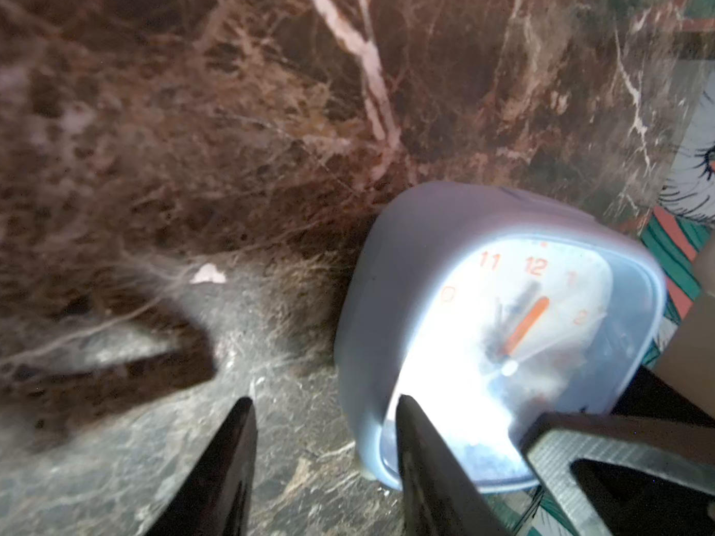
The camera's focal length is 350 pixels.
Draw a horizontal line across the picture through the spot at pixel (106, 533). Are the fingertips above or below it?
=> Above.
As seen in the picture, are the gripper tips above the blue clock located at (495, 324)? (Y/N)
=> N.
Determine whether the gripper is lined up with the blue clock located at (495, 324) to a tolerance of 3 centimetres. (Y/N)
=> N
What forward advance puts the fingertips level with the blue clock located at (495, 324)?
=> About 3.3 centimetres.
